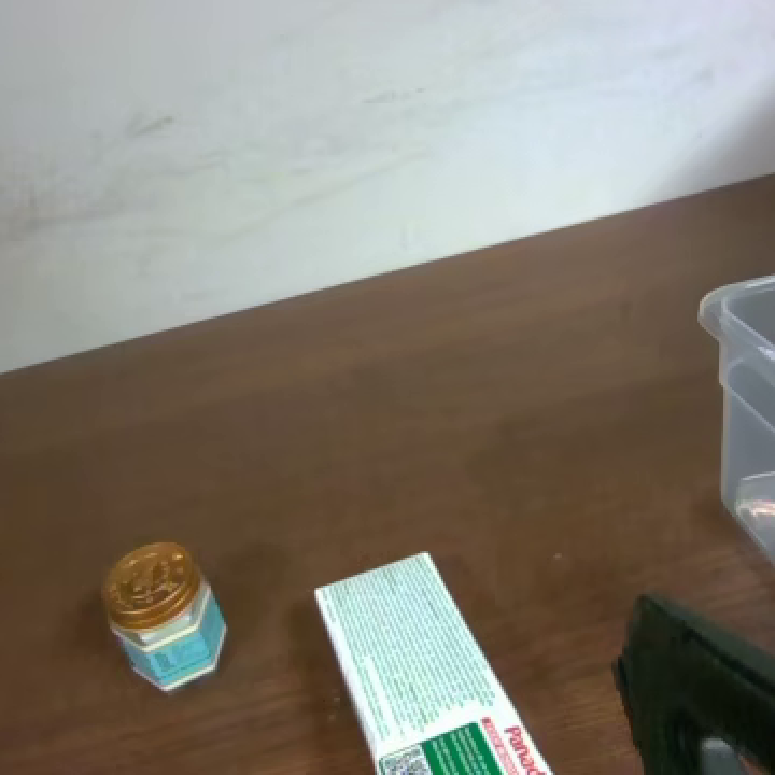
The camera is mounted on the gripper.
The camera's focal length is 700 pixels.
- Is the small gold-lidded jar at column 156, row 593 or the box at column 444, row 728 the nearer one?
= box
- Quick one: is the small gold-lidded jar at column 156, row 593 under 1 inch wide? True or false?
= False.
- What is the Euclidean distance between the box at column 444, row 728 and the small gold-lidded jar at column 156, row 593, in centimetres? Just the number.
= 12.1
